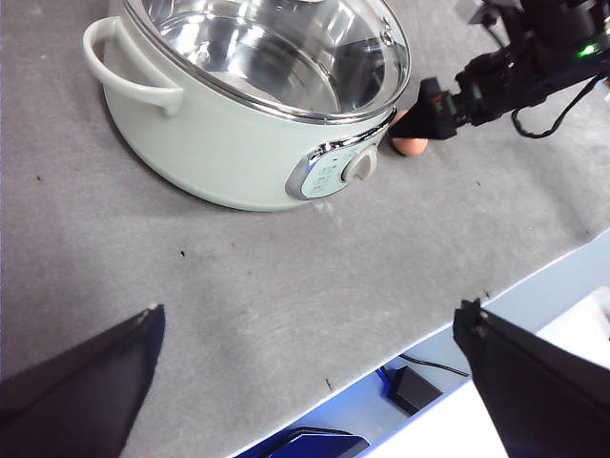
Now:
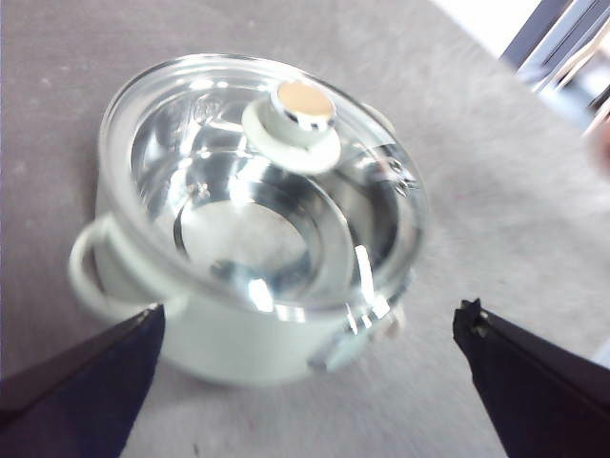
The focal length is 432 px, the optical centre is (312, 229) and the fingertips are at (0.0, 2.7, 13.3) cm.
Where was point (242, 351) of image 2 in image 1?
[230, 156]
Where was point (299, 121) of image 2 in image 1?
out of view
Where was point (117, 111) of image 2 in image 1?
out of view
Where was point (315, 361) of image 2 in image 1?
[295, 184]
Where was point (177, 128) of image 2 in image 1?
out of view
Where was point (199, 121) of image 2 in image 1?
out of view
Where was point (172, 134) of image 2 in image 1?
out of view
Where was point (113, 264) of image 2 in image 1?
[121, 57]
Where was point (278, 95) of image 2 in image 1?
out of view
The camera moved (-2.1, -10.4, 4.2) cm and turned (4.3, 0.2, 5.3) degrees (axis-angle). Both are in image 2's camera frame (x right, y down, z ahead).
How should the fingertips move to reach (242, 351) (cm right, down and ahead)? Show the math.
In image 1: (230, 156)
Lens distortion: small
With the camera's turn undone = (230, 156) rotated by (-4.3, -0.2, -5.3) degrees = (224, 197)
Disparity in y = 197 - 351 = -154 px
Pixels from centre = 197 - 229 = -32 px
Depth = (focal length * move down - pixels from centre * move ahead) / disparity = (432 * (-10.4) - (-32) * 4.2) / (-154) = (-4492.8 - (-134.4)) / (-154) = -4358.4 / (-154) = 28.3 cm
Right of the camera = (x - centre x) * depth / focal length = (242 - 312) * 28.3 / 432 = -4.6 cm
Down from the camera = (y - centre y) * depth / focal length = (351 - 229) * 28.3 / 432 = 8.0 cm
From the fingertips = (right, down, depth) - fingertips = (-4.6, 8.0, 28.3) - (0.0, 2.7, 13.3) = (-4.6, 5.3, 15.0) cm
Between the fingers? no
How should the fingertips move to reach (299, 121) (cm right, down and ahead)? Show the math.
In image 1: out of view, so can't triangulate
Depth: about 27.1 cm
Right of the camera = (x - centre x) * depth / focal length = (299 - 312) * 27.1 / 432 = -0.8 cm
Down from the camera = (y - centre y) * depth / focal length = (121 - 229) * 27.1 / 432 = -6.8 cm
From the fingertips = (right, down, depth) - fingertips = (-0.8, -6.8, 27.1) - (0.0, 2.7, 13.3) = (-0.8, -9.5, 13.8) cm
Between the fingers? no
